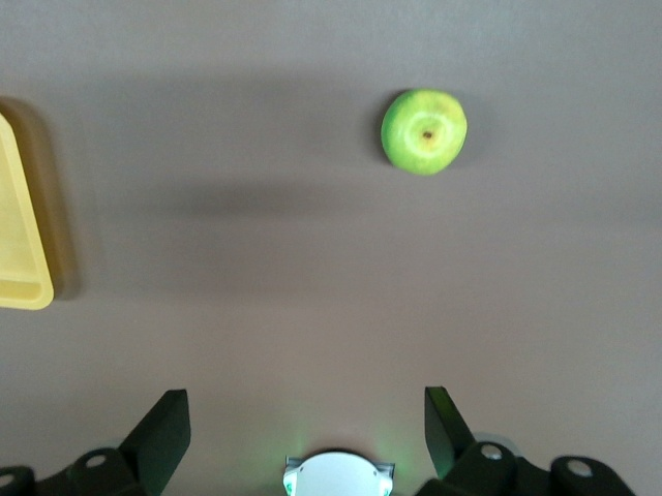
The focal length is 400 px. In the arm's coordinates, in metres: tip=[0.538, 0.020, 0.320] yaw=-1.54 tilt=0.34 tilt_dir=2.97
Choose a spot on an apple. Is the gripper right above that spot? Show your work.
Apple: pixel (424, 130)
Going straight down, the gripper lands at: (340, 178)
Gap right in the image ≈ 0.079 m
Gap up in the image ≈ 0.065 m
Image right, in the arm's axes = (cos(yaw), sin(yaw)) = (cos(-1.54), sin(-1.54)) = (0.031, -1.000)
Image up, in the arm's axes = (-sin(yaw), cos(yaw)) = (1.000, 0.031)
Move = gap right × image right + gap up × image up = 0.079 × (0.031, -1.000) + 0.065 × (1.000, 0.031) = (0.067, -0.077) m
New position = tip + move = (0.538, 0.020) + (0.067, -0.077) = (0.605, -0.057) m
Distance to move = √(0.067² + (-0.077)²) = 0.102 m
Lined up (within 0.02 m)? 0.102 ≥ 0.02, so no
